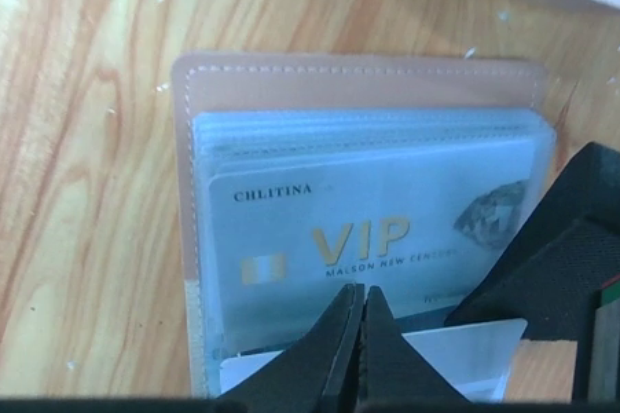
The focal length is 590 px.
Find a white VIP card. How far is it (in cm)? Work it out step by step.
Pixel: (400, 219)
Opposite edges: (203, 268), (521, 222)
Size in the image = √((521 − 203)² + (268 − 222)²) = 321 px
True size ≈ 8.3 cm
Depth = focal length × true size / size in the image = 590 × 8.3 / 321 = 15.3 cm
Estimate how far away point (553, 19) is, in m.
0.175
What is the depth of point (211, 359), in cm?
15.1
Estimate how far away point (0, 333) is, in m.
0.146
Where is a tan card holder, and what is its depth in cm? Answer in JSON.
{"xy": [222, 81], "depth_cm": 14.7}
